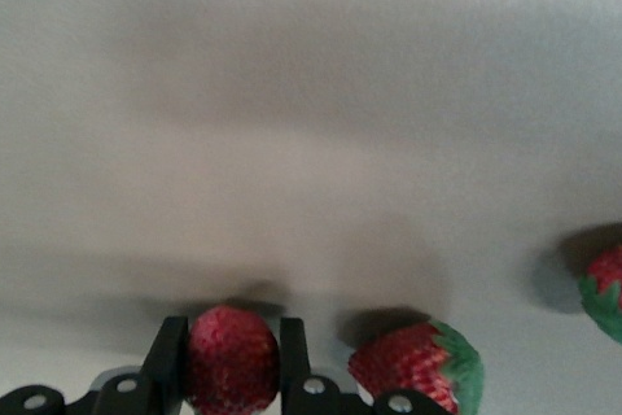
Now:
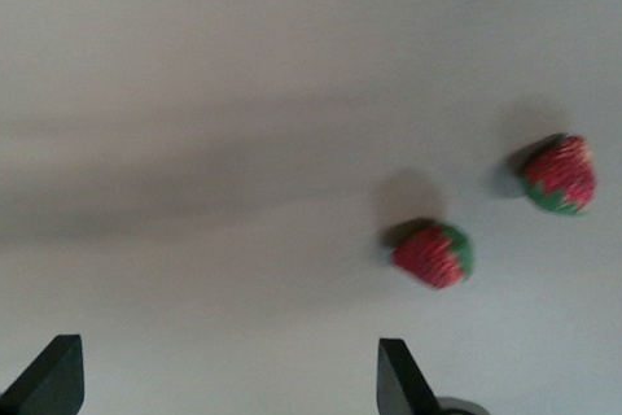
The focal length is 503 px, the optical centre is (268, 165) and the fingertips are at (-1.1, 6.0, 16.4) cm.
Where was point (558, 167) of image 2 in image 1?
out of view
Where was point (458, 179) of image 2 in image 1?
[476, 257]
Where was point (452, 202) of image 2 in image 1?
[461, 294]
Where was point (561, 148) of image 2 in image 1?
out of view
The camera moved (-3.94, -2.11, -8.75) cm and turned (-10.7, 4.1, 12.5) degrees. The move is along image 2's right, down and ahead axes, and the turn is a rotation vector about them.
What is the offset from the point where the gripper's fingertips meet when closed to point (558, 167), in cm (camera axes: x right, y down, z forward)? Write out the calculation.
Same point in image 1: out of view, so can't triangulate
Estimated depth ≈ 23.0 cm
Right of the camera = (x - centre x) · depth / focal length = (558 - 268) · 23.0 / 503 = 13.3 cm
Down from the camera = (y - centre y) · depth / focal length = (167 - 165) · 23.0 / 503 = 0.1 cm
From the fingertips = (right, down, depth) - fingertips = (13.3, 0.1, 23.0) - (-1.1, 6.0, 16.4) = (14.4, -5.9, 6.6) cm
If I closed now, would that point be between the fingertips? no
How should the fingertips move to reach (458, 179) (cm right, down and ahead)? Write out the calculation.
Same point in image 1: (476, 257)
Lens distortion: small
Corrected for the turn = (476, 257) rotated by (10.7, -4.1, -12.5) degrees = (438, 120)
Disparity in y = 120 - 179 = -59 px
Pixels from centre = 120 - 165 = -45 px
Depth = (focal length · move down - pixels from centre · move ahead) / disparity = (503 · (-2.11) - (-45) · (-8.75)) / (-59) = (-1061.33 - 393.75) / (-59) = -1455.08 / (-59) = 24.7 cm
Right of the camera = (x - centre x) · depth / focal length = (458 - 268) · 24.7 / 503 = 9.3 cm
Down from the camera = (y - centre y) · depth / focal length = (179 - 165) · 24.7 / 503 = 0.7 cm
From the fingertips = (right, down, depth) - fingertips = (9.3, 0.7, 24.7) - (-1.1, 6.0, 16.4) = (10.4, -5.3, 8.3) cm
If I closed now, would that point be between the fingertips? no
